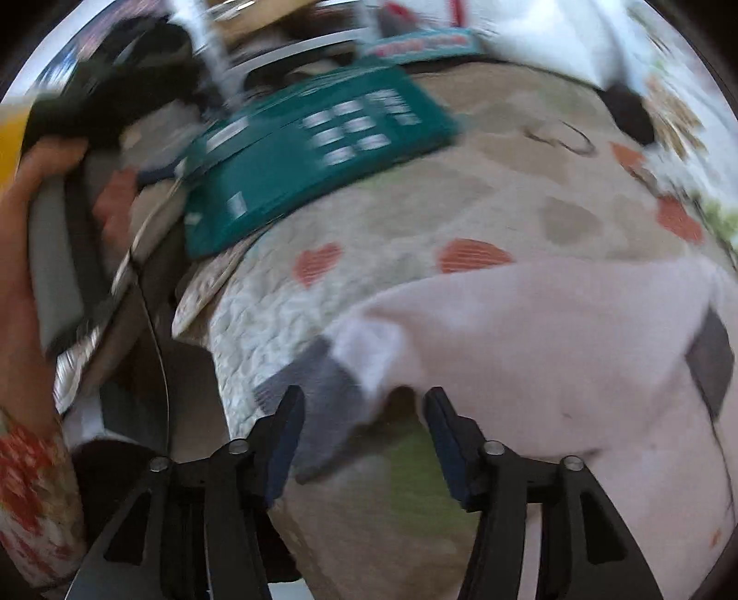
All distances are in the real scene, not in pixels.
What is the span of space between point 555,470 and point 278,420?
9.4cm

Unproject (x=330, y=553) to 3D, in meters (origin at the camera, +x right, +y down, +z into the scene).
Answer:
(-0.024, 0.162, 0.144)

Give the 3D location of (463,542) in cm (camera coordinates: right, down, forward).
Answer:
(6.1, 13.9, 12.6)

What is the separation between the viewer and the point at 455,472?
0.08 m

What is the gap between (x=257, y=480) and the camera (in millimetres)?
63

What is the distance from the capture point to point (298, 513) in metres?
0.16

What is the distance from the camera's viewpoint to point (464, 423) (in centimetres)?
8.9

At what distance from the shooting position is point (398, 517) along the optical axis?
0.15 metres

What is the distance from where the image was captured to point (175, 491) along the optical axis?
5.5 cm

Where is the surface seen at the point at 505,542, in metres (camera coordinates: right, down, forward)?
(0.030, 0.049, 0.041)

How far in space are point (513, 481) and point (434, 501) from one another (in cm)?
11.0

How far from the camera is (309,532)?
6.06 inches

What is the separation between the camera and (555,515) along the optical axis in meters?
0.05

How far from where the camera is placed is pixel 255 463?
7.0cm
